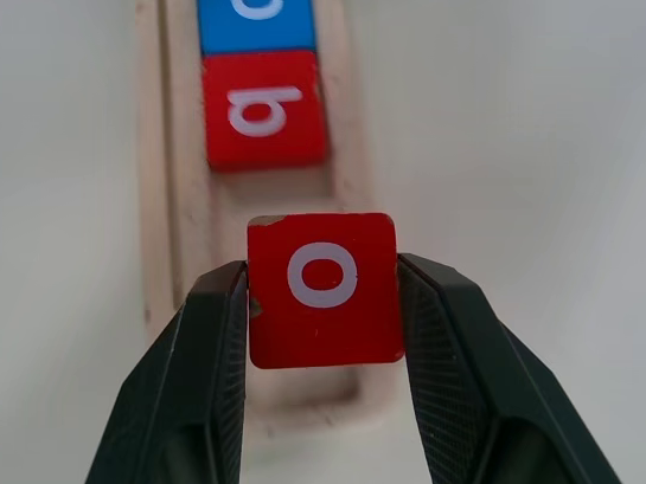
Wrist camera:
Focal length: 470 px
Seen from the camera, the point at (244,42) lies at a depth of 5 inches.
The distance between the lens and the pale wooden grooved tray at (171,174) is 5 inches.
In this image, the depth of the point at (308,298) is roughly 4 inches.
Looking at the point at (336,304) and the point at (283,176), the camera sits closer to the point at (336,304).
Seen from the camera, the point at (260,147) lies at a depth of 5 inches.
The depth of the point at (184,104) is 5 inches.
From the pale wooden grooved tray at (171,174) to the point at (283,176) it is 1 inch.
